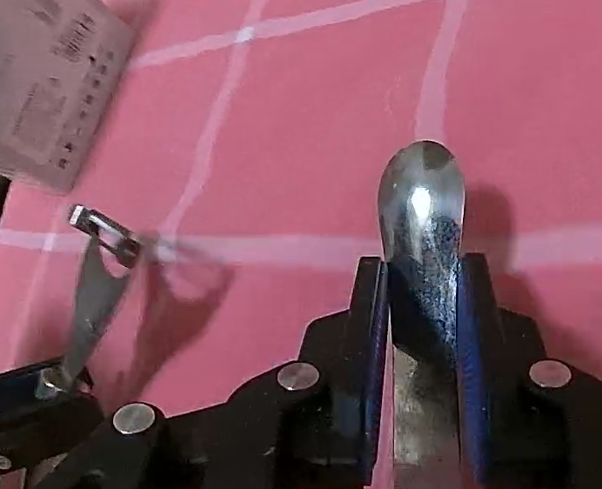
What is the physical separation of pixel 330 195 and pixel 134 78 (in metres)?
0.17

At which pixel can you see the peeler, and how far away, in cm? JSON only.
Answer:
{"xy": [96, 290], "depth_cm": 19.7}

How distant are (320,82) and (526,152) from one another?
9.6cm

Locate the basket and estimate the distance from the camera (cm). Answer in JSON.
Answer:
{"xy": [0, 55], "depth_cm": 23.8}

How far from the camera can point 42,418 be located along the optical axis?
0.18 metres

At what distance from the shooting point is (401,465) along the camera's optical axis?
4.41 inches

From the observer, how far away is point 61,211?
0.29 meters

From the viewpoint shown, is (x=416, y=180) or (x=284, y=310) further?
(x=284, y=310)

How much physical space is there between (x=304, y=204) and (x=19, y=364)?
0.668 feet

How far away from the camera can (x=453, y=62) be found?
176 mm

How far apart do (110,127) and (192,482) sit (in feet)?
0.85

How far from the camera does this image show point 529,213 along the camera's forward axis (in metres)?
0.15

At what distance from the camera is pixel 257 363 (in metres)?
0.19

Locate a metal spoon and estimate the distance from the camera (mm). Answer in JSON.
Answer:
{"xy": [422, 194], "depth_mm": 123}

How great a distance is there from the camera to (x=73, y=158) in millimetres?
291

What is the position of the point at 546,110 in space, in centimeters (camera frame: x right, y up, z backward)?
(7.6, 4.0, -15.0)

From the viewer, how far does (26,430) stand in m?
0.17

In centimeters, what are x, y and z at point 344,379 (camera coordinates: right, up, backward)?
(0.6, -2.2, -8.5)

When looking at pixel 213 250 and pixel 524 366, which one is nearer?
pixel 524 366

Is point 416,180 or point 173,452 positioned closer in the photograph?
point 173,452
